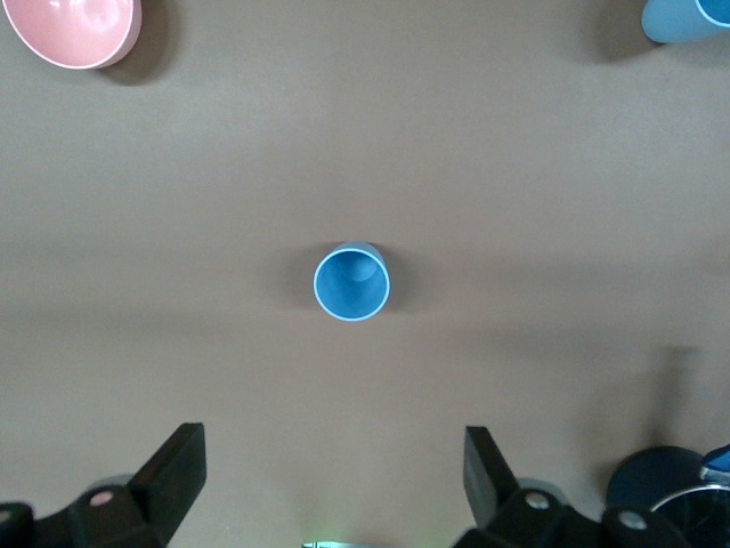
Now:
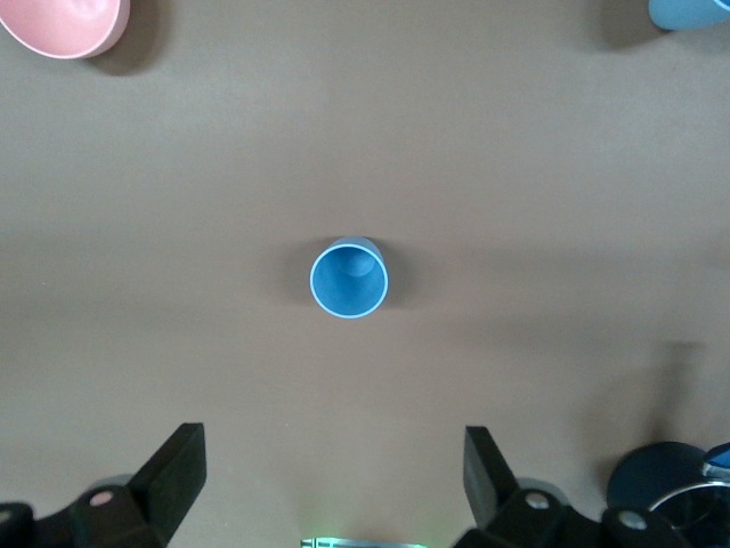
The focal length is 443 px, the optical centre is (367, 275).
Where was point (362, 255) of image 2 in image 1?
[364, 259]
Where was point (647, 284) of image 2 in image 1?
[643, 290]
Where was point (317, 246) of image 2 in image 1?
[320, 251]
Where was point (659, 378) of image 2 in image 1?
[657, 382]
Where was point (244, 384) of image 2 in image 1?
[247, 387]
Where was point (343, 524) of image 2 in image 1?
[345, 528]
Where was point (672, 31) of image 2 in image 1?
[665, 44]
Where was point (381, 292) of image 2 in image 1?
[383, 296]
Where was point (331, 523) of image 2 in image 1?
[332, 526]
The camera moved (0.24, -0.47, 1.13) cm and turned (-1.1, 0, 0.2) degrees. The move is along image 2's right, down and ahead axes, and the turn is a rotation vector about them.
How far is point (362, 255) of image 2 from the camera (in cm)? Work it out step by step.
In image 1: (364, 259)
Lens distortion: small
Without the rotation = (364, 259) rotated by (1.1, 0, -0.2) degrees = (364, 250)
Disparity in y = 250 − 255 = -5 px, too small to triangulate
Depth by eye ≈ 54.3 cm
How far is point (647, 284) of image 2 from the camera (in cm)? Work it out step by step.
In image 1: (643, 290)
Lens distortion: small
Without the rotation = (643, 290) rotated by (1.1, 0, -0.2) degrees = (643, 281)
Disparity in x = 643 − 647 = -4 px, too small to triangulate
Depth by eye ≈ 54.0 cm
